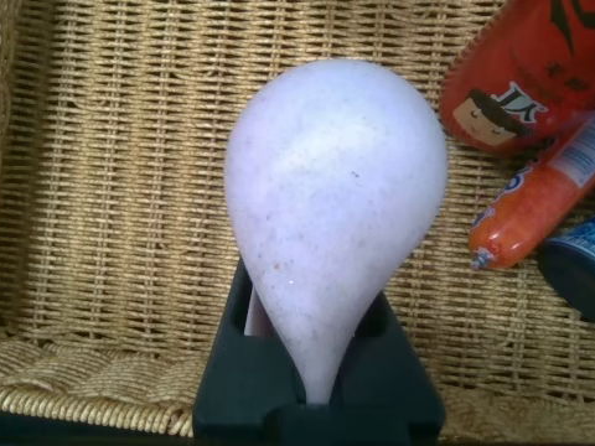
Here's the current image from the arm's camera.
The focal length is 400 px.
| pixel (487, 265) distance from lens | 20.3 cm |
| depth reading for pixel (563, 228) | 21.1 cm |
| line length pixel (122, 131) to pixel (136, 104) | 1.7 cm |
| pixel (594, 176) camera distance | 19.7 cm |
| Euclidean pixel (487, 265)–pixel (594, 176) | 6.2 cm |
